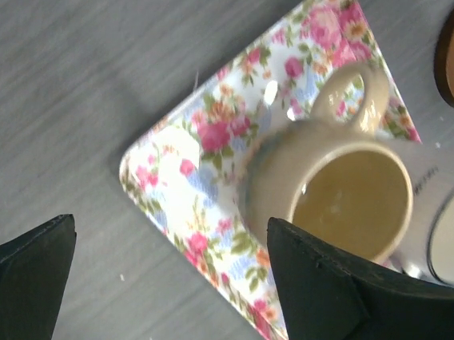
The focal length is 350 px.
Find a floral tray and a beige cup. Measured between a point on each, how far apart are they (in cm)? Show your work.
Floral tray: at (179, 172), depth ≈ 26.3 cm
Beige cup: at (329, 183), depth ≈ 24.3 cm
Offset in the image plane ≈ 10.6 cm
Depth offset = 26.3 − 24.3 = 2.0 cm
Total distance = √(offset in the image plane² + depth offset²) = √(10.6² + 2.0²) = 10.8 cm
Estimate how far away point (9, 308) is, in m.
0.092
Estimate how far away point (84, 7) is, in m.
0.218
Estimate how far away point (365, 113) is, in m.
0.196
